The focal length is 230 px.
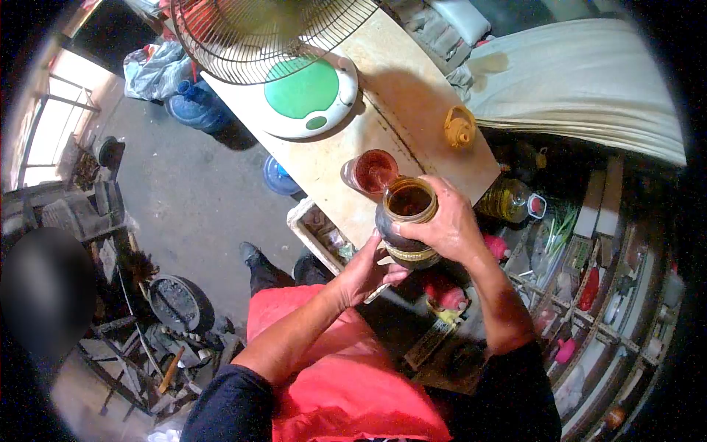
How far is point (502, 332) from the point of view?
0.269 m

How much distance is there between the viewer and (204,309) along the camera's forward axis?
3.522 ft

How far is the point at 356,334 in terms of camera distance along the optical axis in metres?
0.516

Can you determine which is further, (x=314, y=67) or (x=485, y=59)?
(x=485, y=59)

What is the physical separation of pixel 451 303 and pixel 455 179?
2.433ft

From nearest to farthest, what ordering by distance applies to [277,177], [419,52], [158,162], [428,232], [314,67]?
1. [428,232]
2. [314,67]
3. [419,52]
4. [277,177]
5. [158,162]

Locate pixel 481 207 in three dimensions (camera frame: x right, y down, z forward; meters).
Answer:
(0.823, -0.102, 1.223)

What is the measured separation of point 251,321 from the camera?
60.5 cm

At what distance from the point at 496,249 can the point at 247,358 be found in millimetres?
1292

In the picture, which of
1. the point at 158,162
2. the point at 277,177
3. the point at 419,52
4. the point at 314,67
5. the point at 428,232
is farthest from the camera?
the point at 158,162

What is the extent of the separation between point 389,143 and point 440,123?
17.2 centimetres

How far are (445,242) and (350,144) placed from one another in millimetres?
337

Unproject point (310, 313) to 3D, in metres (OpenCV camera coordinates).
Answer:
(-0.061, 0.142, 0.341)

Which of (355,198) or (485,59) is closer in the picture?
(355,198)

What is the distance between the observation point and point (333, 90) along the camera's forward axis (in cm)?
43.4

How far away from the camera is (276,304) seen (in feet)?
2.193

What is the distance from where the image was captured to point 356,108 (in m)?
0.496

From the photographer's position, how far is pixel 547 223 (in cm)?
102.7

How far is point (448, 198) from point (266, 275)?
3.204 feet

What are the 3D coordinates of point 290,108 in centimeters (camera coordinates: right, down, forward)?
(-12.1, -24.4, 42.3)

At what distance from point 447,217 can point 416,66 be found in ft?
1.592

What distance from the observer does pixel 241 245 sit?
108.8 cm

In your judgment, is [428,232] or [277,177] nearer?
[428,232]
